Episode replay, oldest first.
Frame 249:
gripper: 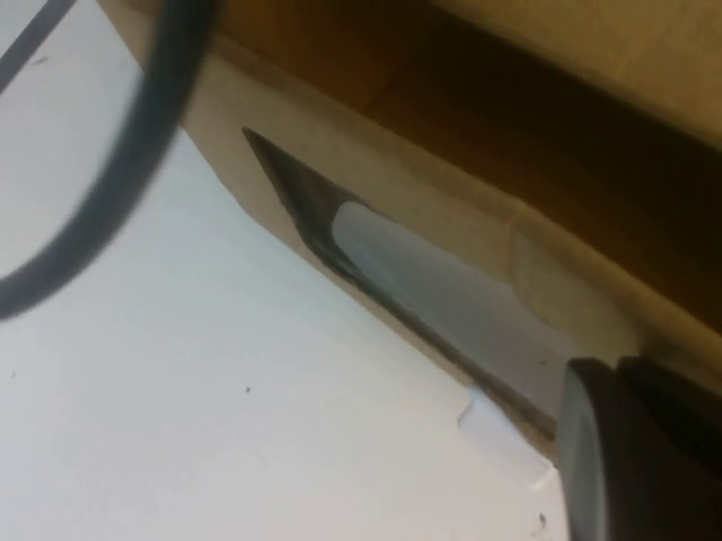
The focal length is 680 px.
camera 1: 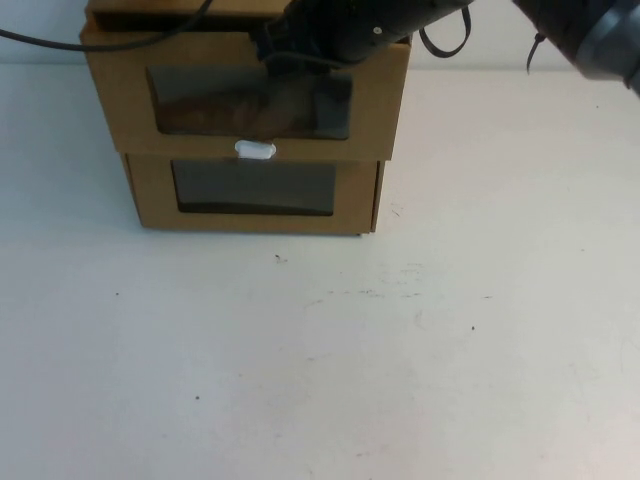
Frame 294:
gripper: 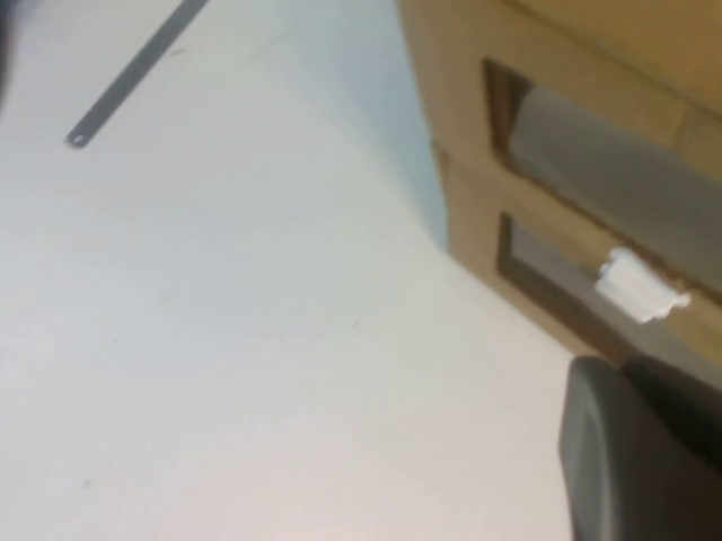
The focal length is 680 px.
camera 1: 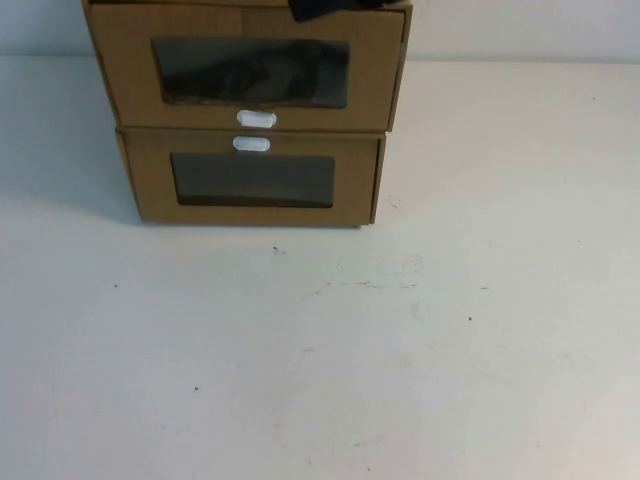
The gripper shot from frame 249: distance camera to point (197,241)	48.2cm
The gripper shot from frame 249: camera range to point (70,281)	48.9cm
